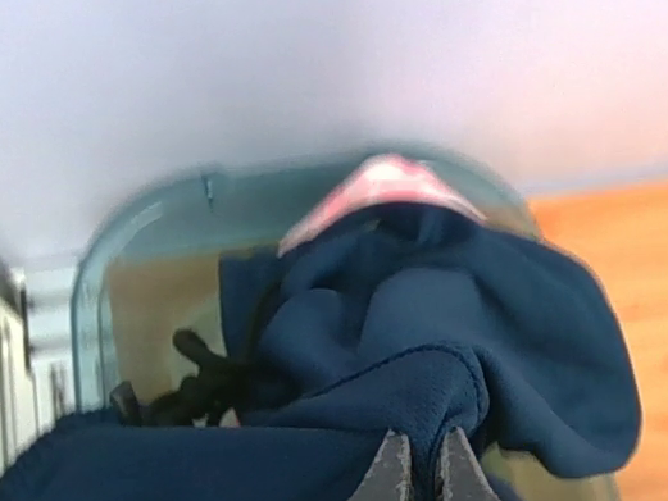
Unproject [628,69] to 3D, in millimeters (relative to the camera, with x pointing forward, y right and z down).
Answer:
(463, 166, -101)

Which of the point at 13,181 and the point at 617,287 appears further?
the point at 617,287

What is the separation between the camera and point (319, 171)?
0.49m

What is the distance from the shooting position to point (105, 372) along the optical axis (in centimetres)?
47.6

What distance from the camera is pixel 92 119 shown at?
433mm

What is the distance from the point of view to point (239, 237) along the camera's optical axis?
0.49 metres

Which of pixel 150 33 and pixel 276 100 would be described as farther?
pixel 276 100

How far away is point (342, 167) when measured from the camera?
493mm

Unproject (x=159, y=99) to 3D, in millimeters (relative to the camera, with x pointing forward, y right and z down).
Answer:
(425, -82, -72)

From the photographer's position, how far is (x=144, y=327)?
1.600 feet

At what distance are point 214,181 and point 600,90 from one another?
0.745ft

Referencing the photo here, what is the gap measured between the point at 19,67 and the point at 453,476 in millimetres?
338

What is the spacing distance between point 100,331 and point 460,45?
0.831 feet

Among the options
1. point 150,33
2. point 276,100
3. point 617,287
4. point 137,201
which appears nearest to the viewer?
point 150,33

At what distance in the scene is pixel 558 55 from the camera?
443mm

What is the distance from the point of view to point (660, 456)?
0.50m

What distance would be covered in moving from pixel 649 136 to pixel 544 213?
0.09m
